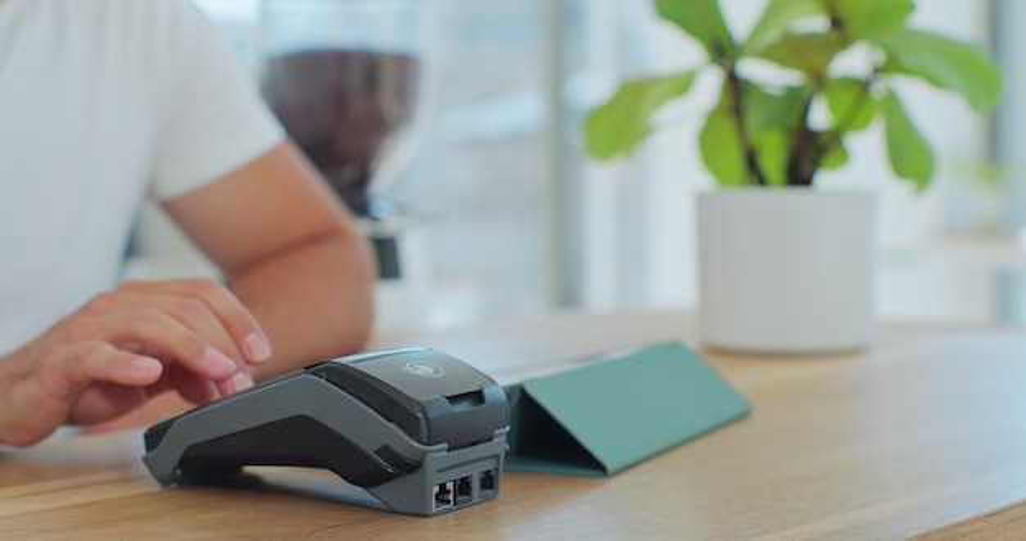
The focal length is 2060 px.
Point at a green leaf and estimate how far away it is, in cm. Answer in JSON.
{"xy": [943, 64], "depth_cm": 152.0}
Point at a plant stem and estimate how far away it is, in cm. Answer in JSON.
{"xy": [741, 127], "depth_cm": 162.4}
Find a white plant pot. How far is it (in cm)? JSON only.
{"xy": [785, 269], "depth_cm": 161.4}
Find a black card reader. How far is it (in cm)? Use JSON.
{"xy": [353, 430], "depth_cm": 107.1}
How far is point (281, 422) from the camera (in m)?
1.094
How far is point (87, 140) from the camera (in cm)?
163.6
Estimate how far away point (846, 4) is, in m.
1.564
